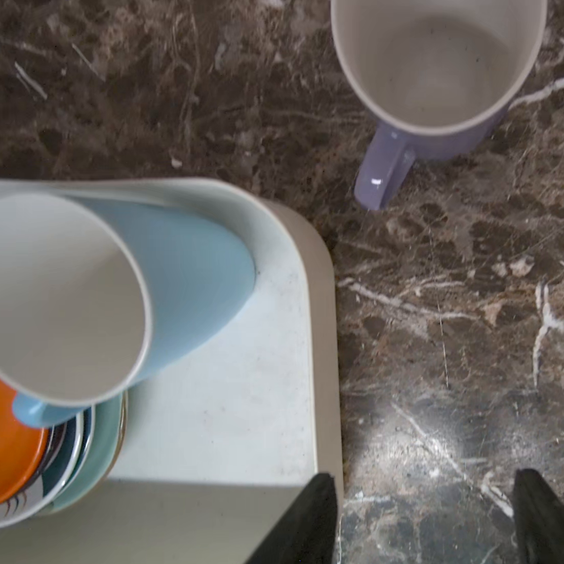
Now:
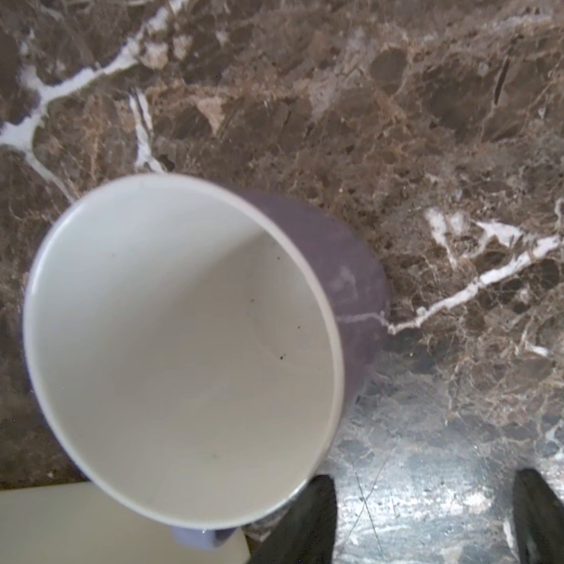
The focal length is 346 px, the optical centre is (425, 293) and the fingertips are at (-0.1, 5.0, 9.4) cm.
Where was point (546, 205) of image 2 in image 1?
out of view
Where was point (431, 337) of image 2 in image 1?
[510, 125]
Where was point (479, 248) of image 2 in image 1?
[558, 59]
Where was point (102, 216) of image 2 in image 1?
out of view
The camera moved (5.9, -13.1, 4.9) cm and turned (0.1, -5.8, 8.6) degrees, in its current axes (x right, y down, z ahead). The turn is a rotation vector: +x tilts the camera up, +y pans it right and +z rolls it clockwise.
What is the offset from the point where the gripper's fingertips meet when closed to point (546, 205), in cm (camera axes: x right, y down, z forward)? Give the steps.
Match in image 1: out of view, so can't triangulate
Depth by eye ≈ 15.3 cm
Right of the camera ≈ 5.3 cm
Down from the camera ≈ -3.7 cm
Offset = (right, down, depth) - fingertips = (5.3, -3.7, 15.3) - (-0.1, 5.0, 9.4) = (5.4, -8.7, 5.9) cm
Is that point where the fingertips would close? no
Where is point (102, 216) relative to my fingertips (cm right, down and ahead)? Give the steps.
Match in image 1: out of view, so can't triangulate
Depth by eye ≈ 8.7 cm
Right of the camera ≈ -8.2 cm
Down from the camera ≈ -1.8 cm
Offset = (right, down, depth) - fingertips = (-8.2, -1.8, 8.7) - (-0.1, 5.0, 9.4) = (-8.1, -6.8, -0.7) cm
Is that point where the fingertips would close? no
